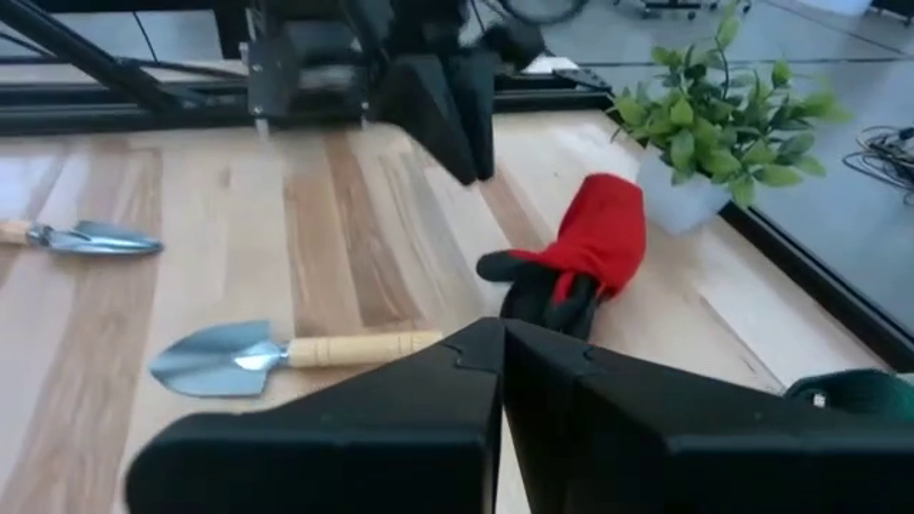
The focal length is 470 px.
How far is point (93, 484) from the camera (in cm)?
22.2
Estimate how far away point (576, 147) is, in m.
0.524
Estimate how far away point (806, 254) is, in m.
0.393
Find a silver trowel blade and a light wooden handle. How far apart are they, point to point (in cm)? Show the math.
Silver trowel blade: at (217, 363), depth ≈ 27.3 cm
Light wooden handle: at (316, 351), depth ≈ 27.6 cm
Gap across the image ≈ 5.8 cm
Depth gap = 27.6 - 27.3 = 0.3 cm
Distance = √(gap across the image² + depth gap²) = √(5.8² + 0.3²) = 5.8 cm
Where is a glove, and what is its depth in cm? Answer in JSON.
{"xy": [566, 277], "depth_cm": 29.7}
